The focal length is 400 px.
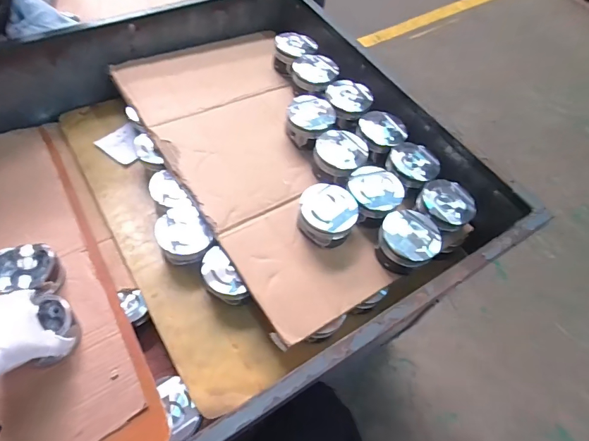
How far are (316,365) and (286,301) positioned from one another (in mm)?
136

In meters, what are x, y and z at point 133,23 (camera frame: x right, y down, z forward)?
(-0.303, -0.372, 0.745)

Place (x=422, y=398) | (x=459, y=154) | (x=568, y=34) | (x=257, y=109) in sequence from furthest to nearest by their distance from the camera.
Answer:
1. (x=568, y=34)
2. (x=422, y=398)
3. (x=257, y=109)
4. (x=459, y=154)

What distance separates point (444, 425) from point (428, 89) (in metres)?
1.396

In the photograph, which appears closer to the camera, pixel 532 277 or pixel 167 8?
pixel 167 8

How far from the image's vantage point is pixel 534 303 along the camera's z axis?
124.8 cm

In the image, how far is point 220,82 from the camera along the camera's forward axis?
780mm

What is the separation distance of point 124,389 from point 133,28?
635mm

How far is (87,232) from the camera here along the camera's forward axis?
25.42 inches

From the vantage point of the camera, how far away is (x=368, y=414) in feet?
3.462

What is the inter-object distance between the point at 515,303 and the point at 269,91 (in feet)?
3.333

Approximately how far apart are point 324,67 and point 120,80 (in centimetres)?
37.9

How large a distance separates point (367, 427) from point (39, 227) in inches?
35.50

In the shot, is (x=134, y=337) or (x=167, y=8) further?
(x=167, y=8)

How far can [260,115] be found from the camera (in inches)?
29.76

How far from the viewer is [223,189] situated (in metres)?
0.643

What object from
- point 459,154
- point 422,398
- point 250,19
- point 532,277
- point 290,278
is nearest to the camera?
point 290,278

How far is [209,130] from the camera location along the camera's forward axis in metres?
0.718

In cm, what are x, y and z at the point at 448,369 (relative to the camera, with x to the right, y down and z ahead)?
(41.5, 40.1, 106.8)

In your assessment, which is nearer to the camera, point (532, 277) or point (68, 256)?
point (68, 256)

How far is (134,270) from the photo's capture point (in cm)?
62.2

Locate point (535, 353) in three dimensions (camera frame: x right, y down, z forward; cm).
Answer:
(71.0, 39.1, 117.1)

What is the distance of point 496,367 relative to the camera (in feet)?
3.854
